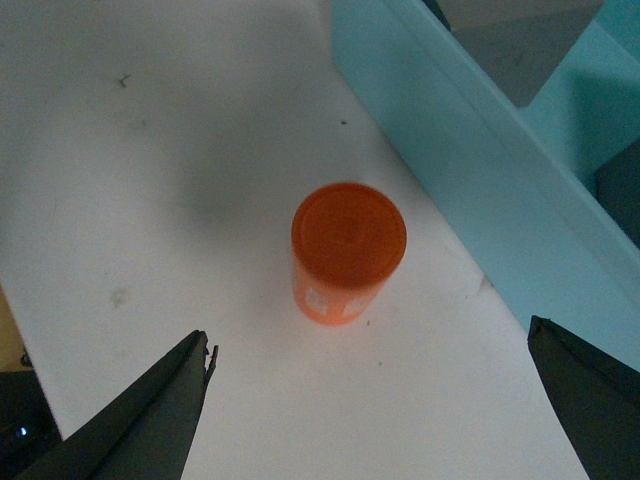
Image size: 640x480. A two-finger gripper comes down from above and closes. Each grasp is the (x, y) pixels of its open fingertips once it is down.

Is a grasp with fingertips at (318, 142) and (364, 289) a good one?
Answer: No

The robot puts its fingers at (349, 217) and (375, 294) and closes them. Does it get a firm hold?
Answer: No

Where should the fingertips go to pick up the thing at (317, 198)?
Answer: [[270, 233], [409, 283]]

